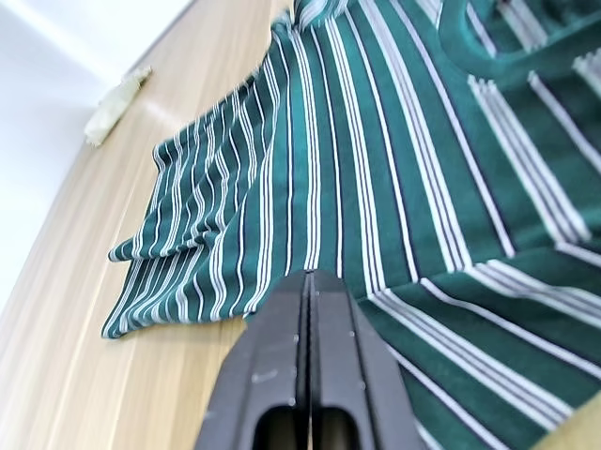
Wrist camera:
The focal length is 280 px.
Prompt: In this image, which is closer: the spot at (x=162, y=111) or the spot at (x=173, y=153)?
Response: the spot at (x=173, y=153)

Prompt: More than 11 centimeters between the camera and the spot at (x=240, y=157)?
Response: yes

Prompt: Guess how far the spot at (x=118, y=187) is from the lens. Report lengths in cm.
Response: 45.4 centimeters

